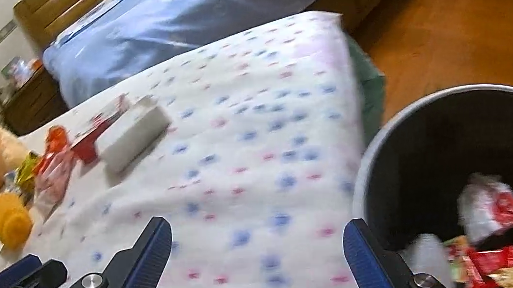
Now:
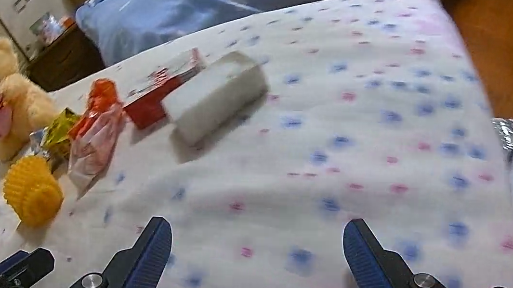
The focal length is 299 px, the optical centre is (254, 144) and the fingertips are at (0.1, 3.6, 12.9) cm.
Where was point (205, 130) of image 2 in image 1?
[125, 161]
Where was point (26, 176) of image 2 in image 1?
[3, 207]
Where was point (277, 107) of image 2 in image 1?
[173, 138]
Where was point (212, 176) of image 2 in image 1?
[125, 195]
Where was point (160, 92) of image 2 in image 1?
[95, 133]
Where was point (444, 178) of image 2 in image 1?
[276, 180]
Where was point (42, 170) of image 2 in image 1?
[15, 202]
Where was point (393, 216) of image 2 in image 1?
[234, 213]
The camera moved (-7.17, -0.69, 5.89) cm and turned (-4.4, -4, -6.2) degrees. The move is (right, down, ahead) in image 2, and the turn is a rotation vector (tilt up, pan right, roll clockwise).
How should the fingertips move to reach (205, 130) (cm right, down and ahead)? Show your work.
In image 1: (125, 161)
Lens distortion: too large to triangulate
Estimated depth ≈ 22.4 cm
Right of the camera = (x - centre x) · depth / focal length = (205 - 254) · 22.4 / 299 = -3.7 cm
Down from the camera = (y - centre y) · depth / focal length = (130 - 144) · 22.4 / 299 = -1.0 cm
Offset = (right, down, depth) - fingertips = (-3.7, -1.0, 22.4) - (0.1, 3.6, 12.9) = (-3.8, -4.6, 9.5) cm
Between the fingers? no
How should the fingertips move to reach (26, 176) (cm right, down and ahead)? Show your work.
In image 1: (3, 207)
Lens distortion: too large to triangulate
Estimated depth ≈ 23.2 cm
Right of the camera ≈ -22.7 cm
Down from the camera ≈ 3.2 cm
Offset = (right, down, depth) - fingertips = (-22.7, 3.2, 23.2) - (0.1, 3.6, 12.9) = (-22.8, -0.4, 10.3) cm
Between the fingers? no
